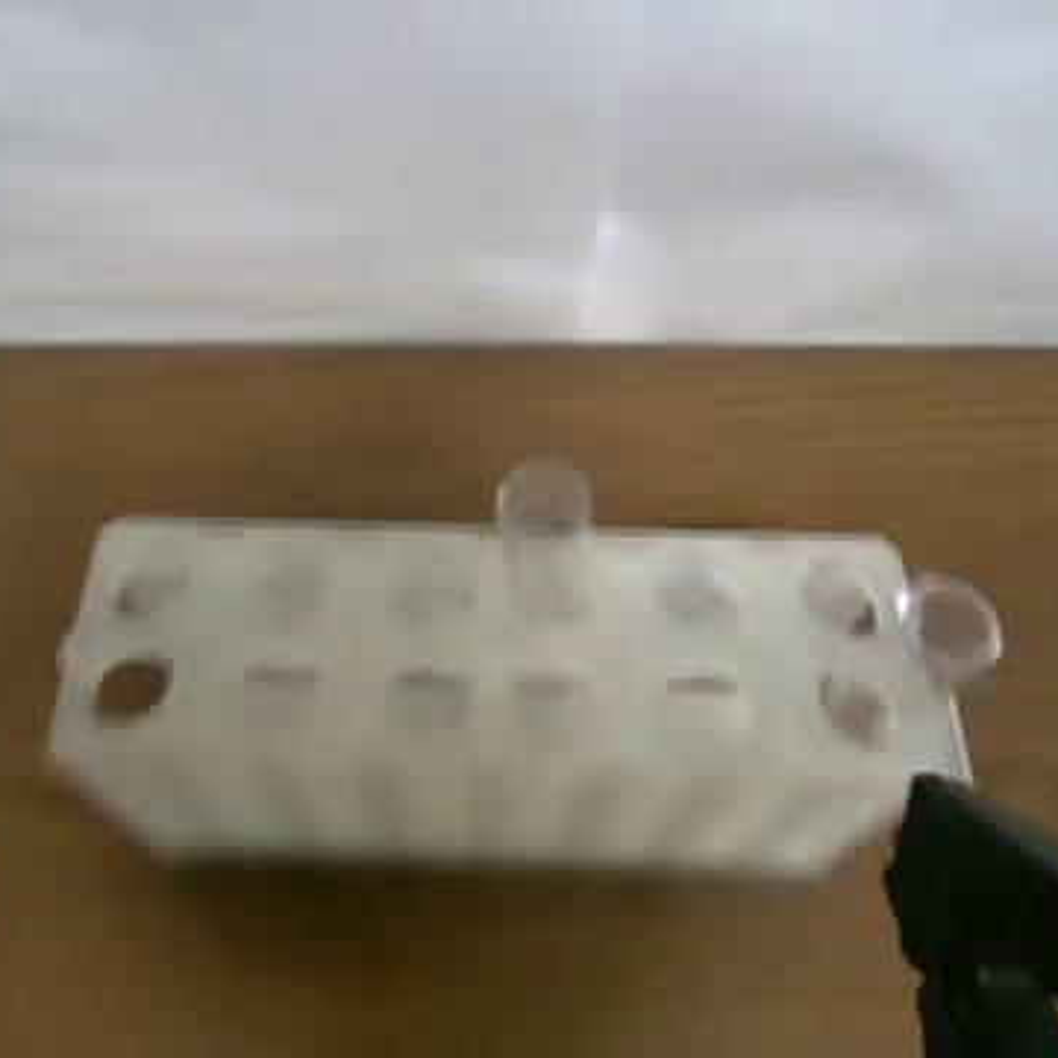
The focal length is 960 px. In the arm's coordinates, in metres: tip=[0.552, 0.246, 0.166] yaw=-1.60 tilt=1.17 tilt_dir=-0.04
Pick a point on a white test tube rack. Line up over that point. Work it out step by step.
White test tube rack: at (492, 739)
Where the gripper would land: (455, 1020)
Gap right in the picture ≈ 0.008 m
Gap up in the picture ≈ 0.055 m
Picture right, in the arm's axes = (cos(yaw), sin(yaw)) = (cos(-1.60), sin(-1.60)) = (-0.029, -1.000)
Picture up, in the arm's axes = (-sin(yaw), cos(yaw)) = (1.000, -0.029)
Move = gap right × picture right + gap up × picture up = 0.008 × (-0.029, -1.000) + 0.055 × (1.000, -0.029) = (0.055, -0.010) m
Target = tip + move = (0.552, 0.246) + (0.055, -0.010) = (0.607, 0.236) m
Distance to move = √(0.055² + (-0.010)²) = 0.056 m
Lined up before the move (within 0.02 m)? 0.056 ≥ 0.02, so no
